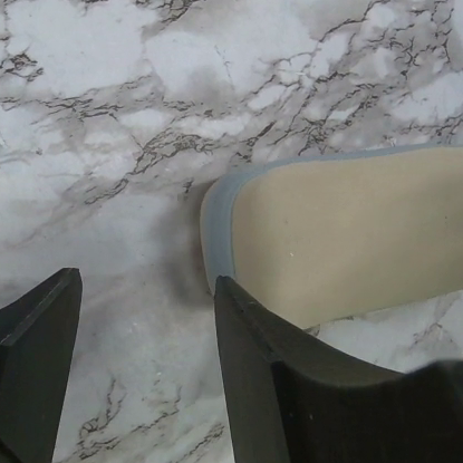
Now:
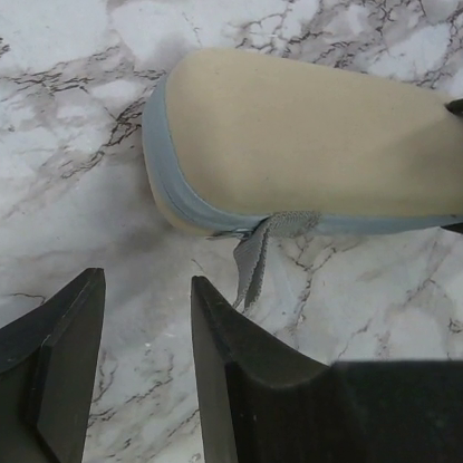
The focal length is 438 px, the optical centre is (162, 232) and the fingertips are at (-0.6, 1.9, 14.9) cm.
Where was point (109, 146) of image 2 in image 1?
[134, 175]
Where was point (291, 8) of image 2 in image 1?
[321, 47]
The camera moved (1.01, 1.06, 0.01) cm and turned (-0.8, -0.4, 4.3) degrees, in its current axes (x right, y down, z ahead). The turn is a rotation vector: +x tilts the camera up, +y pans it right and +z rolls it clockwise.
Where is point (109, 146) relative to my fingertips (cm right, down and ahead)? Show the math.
Same point in image 1: (134, 175)
Lens distortion: small
With the camera's turn undone = (134, 175) rotated by (0.8, 0.4, -4.3) degrees = (133, 171)
Shift in y = 171 - 146 = 25 px
Pixels from centre = 171 - 232 = -61 px
Depth = (focal length · move down - pixels from centre · move ahead) / shift = (438 · 1.06 - (-61) · 0.01) / 25 = (464.28 - (-0.61)) / 25 = 464.89 / 25 = 18.6 cm
Right of the camera = (x - centre x) · depth / focal length = (109 - 162) · 18.6 / 438 = -2.3 cm
Down from the camera = (y - centre y) · depth / focal length = (146 - 232) · 18.6 / 438 = -3.7 cm
Offset = (right, down, depth) - fingertips = (-2.3, -3.7, 18.6) - (-0.6, 1.9, 14.9) = (-1.7, -5.6, 3.7) cm
Would the fingertips close on that exact spot? no
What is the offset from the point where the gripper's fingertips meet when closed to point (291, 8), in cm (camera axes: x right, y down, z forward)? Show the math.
Same point in image 1: (321, 47)
Lens distortion: small
With the camera's turn undone = (321, 47) rotated by (0.8, 0.4, -4.3) degrees = (311, 28)
Shift in x = 311 - 291 = 20 px
Pixels from centre = 311 - 162 = 149 px
Depth = (focal length · move right - pixels from centre · move ahead) / shift = (438 · 1.01 - 149 · 0.01) / 20 = (442.38 - 1.49) / 20 = 440.89 / 20 = 22.0 cm
Right of the camera ≈ 6.6 cm
Down from the camera ≈ -11.4 cm
Offset = (right, down, depth) - fingertips = (6.6, -11.4, 22.0) - (-0.6, 1.9, 14.9) = (7.2, -13.3, 7.1) cm
Would the fingertips close on that exact spot? no
